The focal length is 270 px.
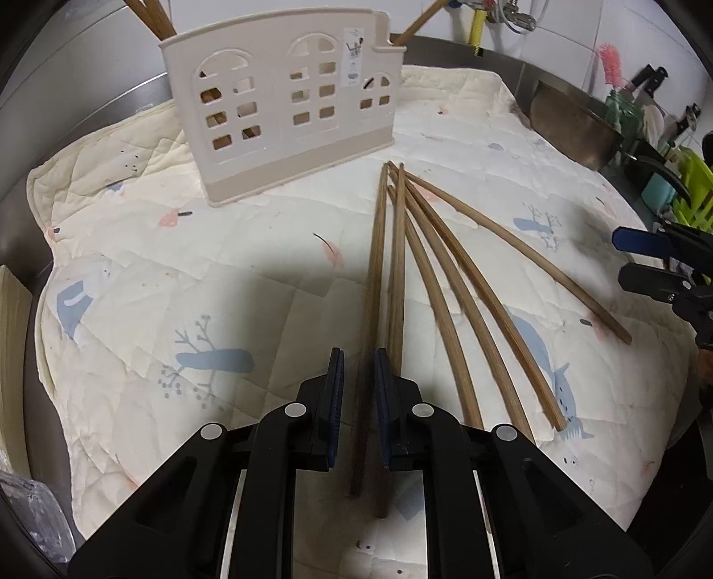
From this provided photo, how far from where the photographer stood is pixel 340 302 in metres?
0.151

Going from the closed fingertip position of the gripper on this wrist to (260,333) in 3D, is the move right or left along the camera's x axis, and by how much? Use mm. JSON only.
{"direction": "left", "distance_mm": 52}

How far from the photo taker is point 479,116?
1.101ft

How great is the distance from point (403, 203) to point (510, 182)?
5.25 inches

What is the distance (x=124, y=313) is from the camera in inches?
5.34

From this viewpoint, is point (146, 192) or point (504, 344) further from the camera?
point (146, 192)

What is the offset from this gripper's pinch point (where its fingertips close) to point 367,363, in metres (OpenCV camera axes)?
(0.004, 0.002, 0.000)

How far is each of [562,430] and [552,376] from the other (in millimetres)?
34

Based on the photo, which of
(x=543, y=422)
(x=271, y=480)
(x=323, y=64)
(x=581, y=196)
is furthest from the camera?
(x=581, y=196)

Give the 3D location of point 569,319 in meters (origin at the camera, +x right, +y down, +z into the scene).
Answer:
(0.145, 0.021, 0.147)

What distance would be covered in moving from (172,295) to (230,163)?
10.4cm

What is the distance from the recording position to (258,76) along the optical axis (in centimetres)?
13.0

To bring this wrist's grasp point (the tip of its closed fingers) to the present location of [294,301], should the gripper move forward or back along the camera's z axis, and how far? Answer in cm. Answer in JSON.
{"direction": "forward", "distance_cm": 2.0}

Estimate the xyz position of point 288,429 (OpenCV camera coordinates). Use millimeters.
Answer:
(-20, 40, 69)

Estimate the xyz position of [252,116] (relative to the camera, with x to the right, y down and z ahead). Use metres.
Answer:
(-0.074, -0.119, 0.153)

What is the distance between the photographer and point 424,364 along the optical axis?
0.133 meters

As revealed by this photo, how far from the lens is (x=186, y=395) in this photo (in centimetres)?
11.5

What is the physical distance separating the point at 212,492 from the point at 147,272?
0.172 m

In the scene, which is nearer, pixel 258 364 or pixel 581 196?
pixel 258 364

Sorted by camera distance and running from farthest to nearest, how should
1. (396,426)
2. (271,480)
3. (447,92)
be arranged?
(447,92) → (396,426) → (271,480)

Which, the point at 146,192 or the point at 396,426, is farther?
the point at 146,192

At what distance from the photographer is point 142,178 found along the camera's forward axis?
19.4 centimetres

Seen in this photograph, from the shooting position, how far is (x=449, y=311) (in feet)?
0.491

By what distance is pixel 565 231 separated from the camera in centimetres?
19.7

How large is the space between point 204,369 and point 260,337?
37mm

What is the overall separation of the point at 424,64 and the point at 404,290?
1.191ft

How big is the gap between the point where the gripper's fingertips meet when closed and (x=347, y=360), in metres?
0.006
